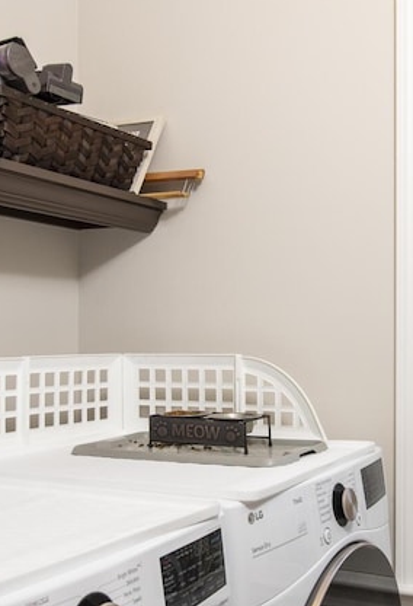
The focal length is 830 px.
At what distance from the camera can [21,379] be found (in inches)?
71.1

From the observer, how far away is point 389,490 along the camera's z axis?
192 centimetres

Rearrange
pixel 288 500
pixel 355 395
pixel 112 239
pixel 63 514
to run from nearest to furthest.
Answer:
pixel 63 514, pixel 288 500, pixel 355 395, pixel 112 239

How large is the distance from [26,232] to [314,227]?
75 centimetres

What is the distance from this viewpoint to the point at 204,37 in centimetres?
224

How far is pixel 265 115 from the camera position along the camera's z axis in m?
2.14

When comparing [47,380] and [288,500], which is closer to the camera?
[288,500]

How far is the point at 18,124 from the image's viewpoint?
5.76 feet

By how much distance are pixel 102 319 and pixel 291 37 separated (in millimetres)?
879

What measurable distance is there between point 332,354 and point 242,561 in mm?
967

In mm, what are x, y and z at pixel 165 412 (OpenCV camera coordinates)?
(-96, 257, 1928)

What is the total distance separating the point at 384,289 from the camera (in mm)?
1953

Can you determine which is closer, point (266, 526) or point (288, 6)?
point (266, 526)

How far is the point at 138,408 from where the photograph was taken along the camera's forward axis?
83.1 inches

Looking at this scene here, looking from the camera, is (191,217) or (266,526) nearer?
(266,526)

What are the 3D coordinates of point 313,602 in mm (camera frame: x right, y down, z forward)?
(168, 471, 1261)

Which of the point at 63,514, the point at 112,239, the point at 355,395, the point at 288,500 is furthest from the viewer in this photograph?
the point at 112,239

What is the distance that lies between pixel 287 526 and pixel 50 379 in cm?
103

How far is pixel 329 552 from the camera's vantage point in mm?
1374

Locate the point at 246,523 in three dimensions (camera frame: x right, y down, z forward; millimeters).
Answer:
(55, 305, 1126)

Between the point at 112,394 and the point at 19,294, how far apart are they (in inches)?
14.2

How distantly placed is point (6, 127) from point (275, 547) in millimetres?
1011

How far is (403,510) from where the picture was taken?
189cm
